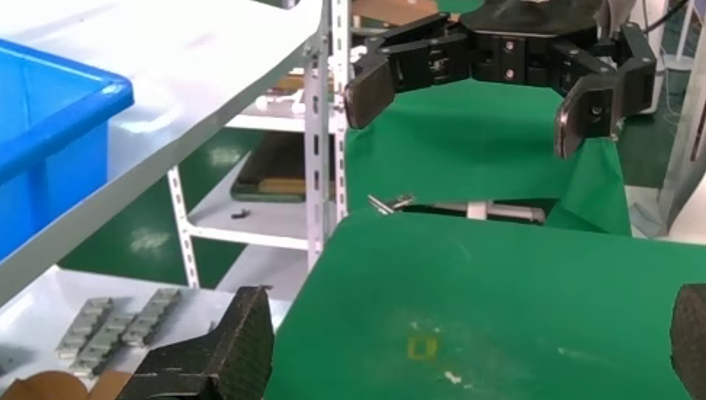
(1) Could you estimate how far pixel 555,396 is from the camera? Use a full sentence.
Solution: The z-distance from the camera to pixel 555,396 is 23.3 inches.
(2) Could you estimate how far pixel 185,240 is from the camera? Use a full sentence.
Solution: The z-distance from the camera to pixel 185,240 is 71.0 inches.
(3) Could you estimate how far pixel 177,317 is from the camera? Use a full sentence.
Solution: The z-distance from the camera to pixel 177,317 is 35.1 inches.
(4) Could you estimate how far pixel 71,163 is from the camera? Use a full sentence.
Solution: The z-distance from the camera to pixel 71,163 is 14.3 inches.
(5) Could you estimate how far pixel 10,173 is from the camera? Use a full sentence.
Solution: The z-distance from the camera to pixel 10,173 is 12.2 inches.
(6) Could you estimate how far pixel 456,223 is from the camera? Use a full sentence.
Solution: The z-distance from the camera to pixel 456,223 is 34.9 inches.
